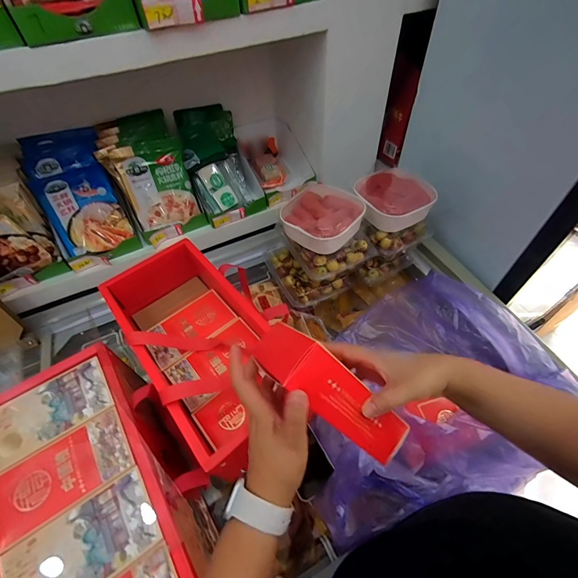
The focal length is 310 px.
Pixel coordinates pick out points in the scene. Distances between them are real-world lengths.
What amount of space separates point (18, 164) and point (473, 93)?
1078 millimetres

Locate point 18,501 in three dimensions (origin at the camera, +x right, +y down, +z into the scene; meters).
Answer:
(-0.335, 0.264, 0.383)

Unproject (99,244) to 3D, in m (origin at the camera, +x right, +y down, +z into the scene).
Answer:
(-0.482, -0.113, 0.783)

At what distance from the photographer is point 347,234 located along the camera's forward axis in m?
0.678

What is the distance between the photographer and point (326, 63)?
0.691 meters

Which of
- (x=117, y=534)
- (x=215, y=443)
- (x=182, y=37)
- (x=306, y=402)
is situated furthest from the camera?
(x=182, y=37)

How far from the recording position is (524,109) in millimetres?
628

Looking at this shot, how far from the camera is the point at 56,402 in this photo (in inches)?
17.86

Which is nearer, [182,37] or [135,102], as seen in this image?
[182,37]

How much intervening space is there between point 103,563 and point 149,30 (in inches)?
29.91

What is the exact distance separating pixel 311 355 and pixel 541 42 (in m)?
0.693

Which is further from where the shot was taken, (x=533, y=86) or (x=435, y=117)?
(x=435, y=117)

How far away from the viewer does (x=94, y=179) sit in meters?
0.792

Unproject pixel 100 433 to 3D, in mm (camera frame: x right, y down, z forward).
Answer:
(-263, 202, 430)

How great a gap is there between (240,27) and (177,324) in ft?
1.856

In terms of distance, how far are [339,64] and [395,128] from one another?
11.72 inches

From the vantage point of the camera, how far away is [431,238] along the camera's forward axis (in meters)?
0.864

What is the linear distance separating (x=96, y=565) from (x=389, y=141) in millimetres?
1125

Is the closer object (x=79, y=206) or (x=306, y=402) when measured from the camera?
(x=306, y=402)

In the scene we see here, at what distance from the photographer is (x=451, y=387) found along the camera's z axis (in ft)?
1.093

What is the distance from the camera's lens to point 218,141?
87.3 centimetres

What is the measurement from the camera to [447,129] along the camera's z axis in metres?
0.803

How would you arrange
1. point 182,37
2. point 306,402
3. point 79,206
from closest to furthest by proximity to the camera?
point 306,402 → point 182,37 → point 79,206
